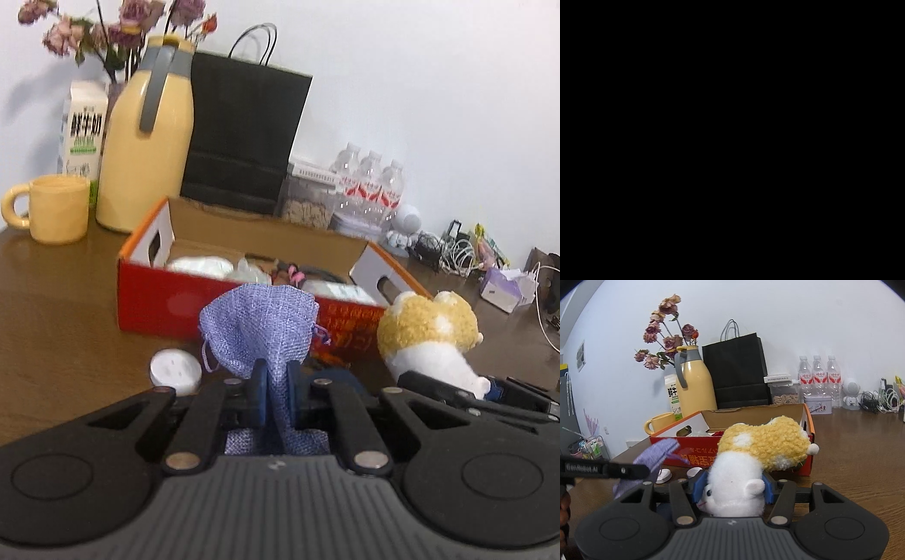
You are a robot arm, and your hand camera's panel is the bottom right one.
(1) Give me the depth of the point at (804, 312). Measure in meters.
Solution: That's 0.491 m.
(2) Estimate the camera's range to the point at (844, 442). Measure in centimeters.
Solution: 29.9 cm.
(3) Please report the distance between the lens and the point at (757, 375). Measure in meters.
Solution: About 0.572 m from the camera.
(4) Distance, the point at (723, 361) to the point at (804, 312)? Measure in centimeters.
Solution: Roughly 43.9 cm in a straight line.
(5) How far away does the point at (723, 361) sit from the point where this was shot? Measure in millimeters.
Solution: Approximately 608 mm.
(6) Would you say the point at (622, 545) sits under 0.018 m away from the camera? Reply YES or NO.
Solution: NO.
